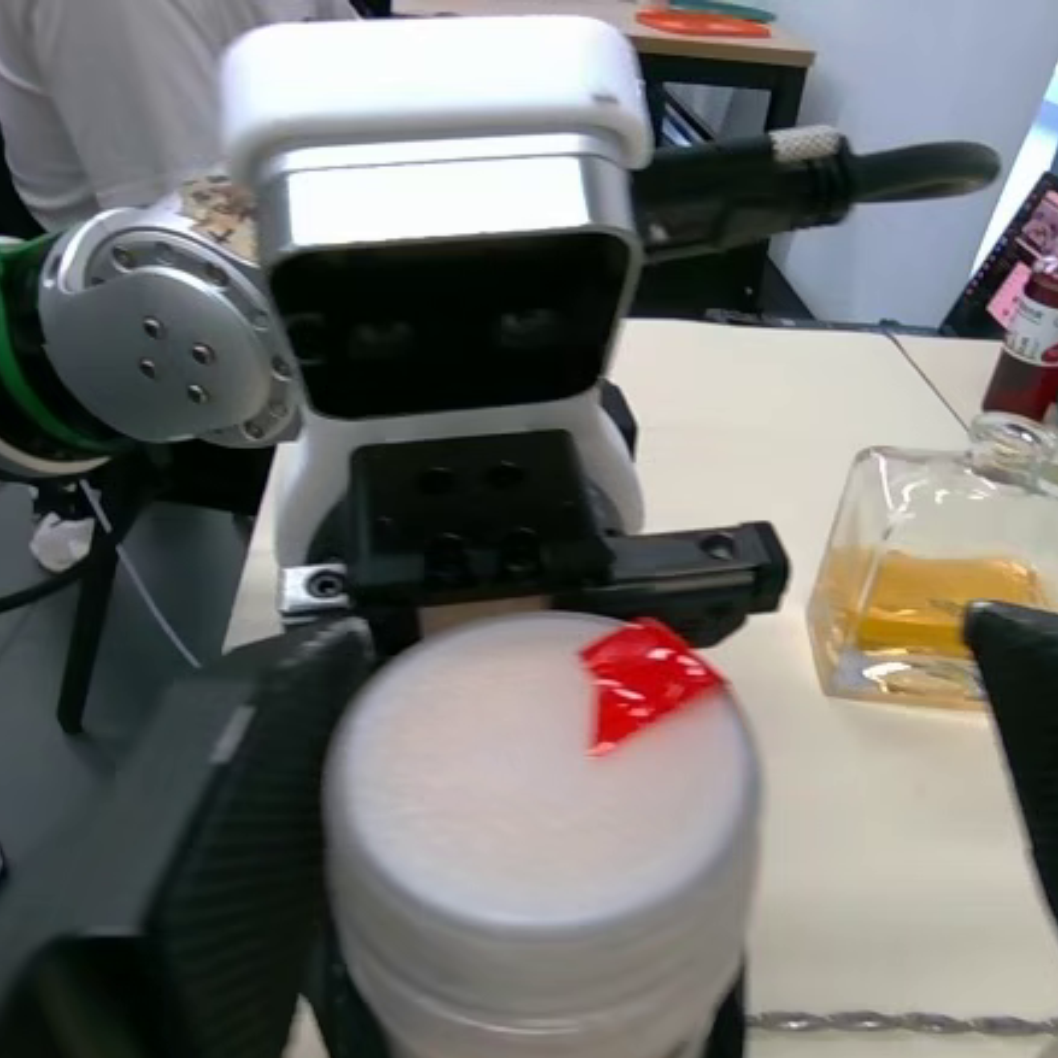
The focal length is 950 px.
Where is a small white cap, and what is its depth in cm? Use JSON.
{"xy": [543, 897], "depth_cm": 7.3}
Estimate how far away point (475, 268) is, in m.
0.101
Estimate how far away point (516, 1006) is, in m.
0.074
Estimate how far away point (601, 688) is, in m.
0.090
